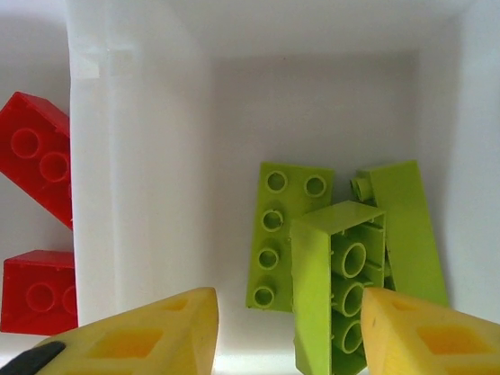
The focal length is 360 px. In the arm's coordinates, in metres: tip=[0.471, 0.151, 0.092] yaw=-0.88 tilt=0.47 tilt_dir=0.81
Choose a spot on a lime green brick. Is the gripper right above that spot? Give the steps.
Lime green brick: at (336, 303)
Spot straight below the gripper: (294, 272)
Error right in the picture ≈ 0.015 m
Error up in the picture ≈ -0.011 m
Picture right, in the arm's axes = (cos(yaw), sin(yaw)) = (cos(-0.88), sin(-0.88)) = (0.637, -0.771)
Picture up, in the arm's axes = (-sin(yaw), cos(yaw)) = (0.771, 0.637)
Move = error right × picture right + error up × picture up = 0.015 × (0.637, -0.771) + (-0.011) × (0.771, 0.637) = (0.001, -0.019) m
Target = tip + move = (0.471, 0.151) + (0.001, -0.019) = (0.472, 0.132) m
Length of the move = √(0.001² + (-0.019)²) = 0.019 m
Lined up (within 0.02 m)? 0.019 < 0.02, so yes
